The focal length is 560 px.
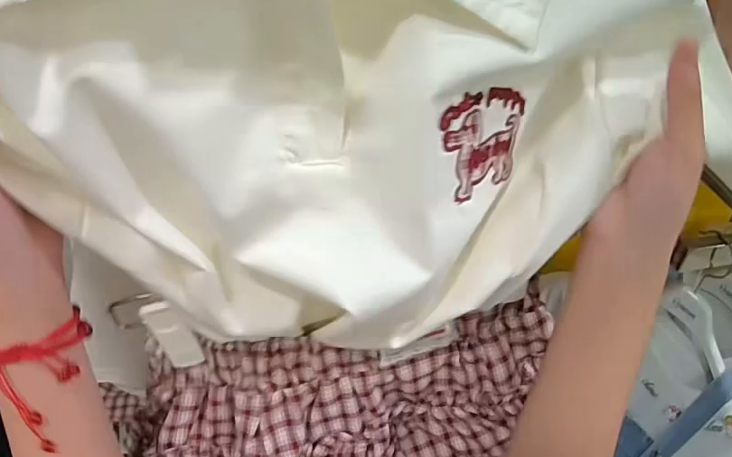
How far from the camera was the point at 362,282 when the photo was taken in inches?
8.99

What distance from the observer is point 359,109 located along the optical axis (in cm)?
22.1

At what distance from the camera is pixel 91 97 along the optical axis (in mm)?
165

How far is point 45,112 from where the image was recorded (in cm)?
15.7

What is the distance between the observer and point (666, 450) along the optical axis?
61.1 centimetres

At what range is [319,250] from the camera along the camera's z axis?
8.99 inches

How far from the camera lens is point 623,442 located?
2.152 ft

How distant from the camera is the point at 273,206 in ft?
0.73

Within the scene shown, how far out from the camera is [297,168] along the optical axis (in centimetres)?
22.0

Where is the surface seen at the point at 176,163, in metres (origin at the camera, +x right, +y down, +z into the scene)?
(-0.068, -0.025, 0.196)

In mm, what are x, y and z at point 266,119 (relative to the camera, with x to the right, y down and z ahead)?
(-36, -42, 207)
